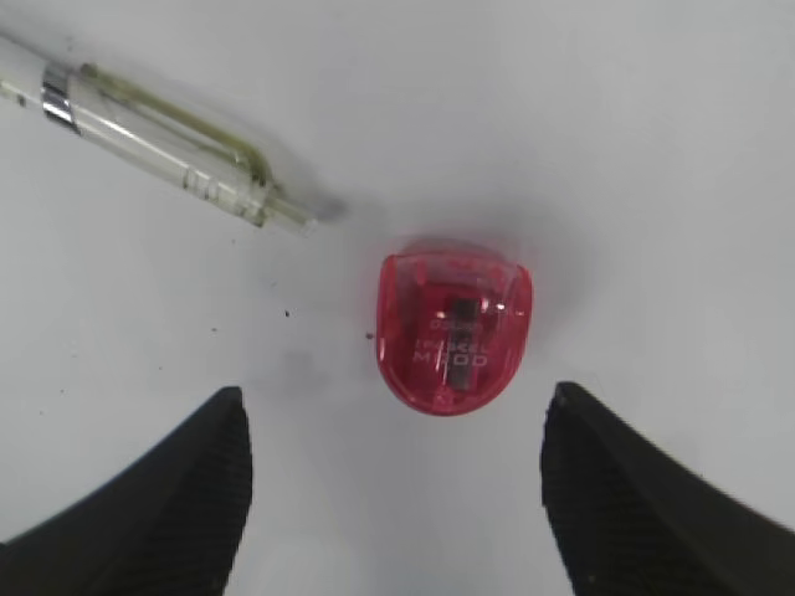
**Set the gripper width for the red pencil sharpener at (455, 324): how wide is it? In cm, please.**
4 cm.

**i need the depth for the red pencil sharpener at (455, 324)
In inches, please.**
6 in.

